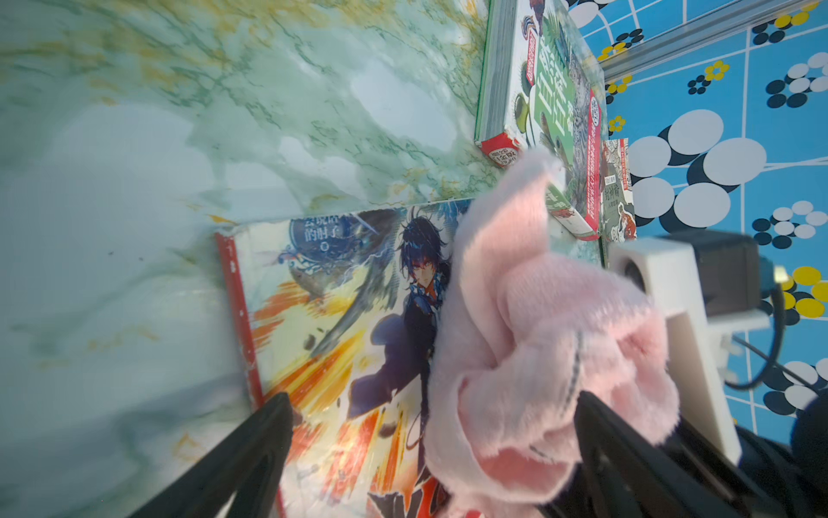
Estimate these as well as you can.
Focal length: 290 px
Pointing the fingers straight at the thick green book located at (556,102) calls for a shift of 4.9 inches right and 2.9 inches up.
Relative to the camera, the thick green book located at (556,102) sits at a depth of 11.2 inches.
